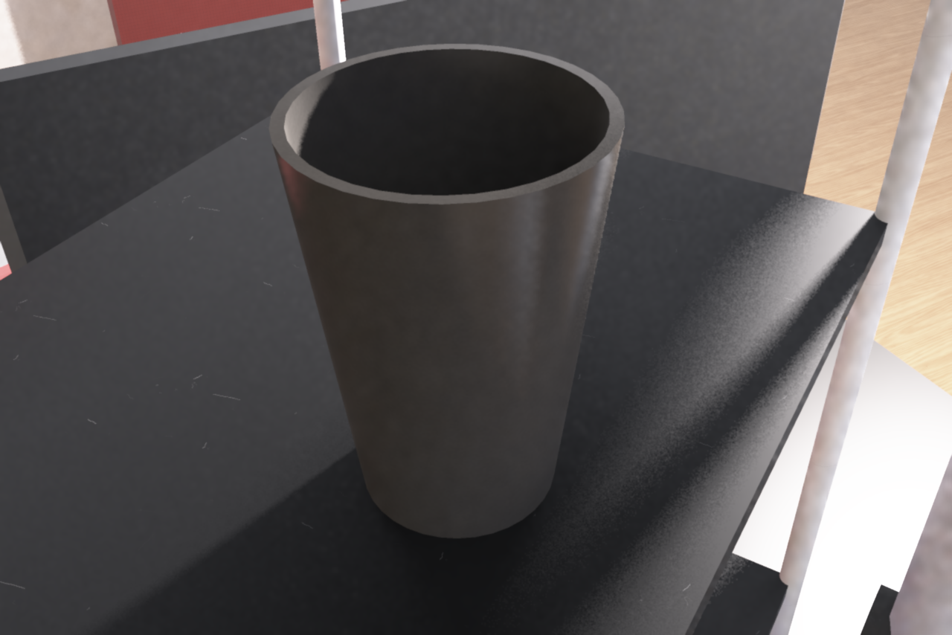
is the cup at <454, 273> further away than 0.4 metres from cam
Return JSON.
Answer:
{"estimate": false}
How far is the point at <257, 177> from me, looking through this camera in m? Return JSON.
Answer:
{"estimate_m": 0.394}
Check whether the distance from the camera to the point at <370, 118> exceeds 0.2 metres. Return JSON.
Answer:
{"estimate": true}
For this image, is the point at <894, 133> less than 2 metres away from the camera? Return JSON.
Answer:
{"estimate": false}
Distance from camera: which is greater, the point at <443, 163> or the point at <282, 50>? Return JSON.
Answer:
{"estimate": "point at <282, 50>"}
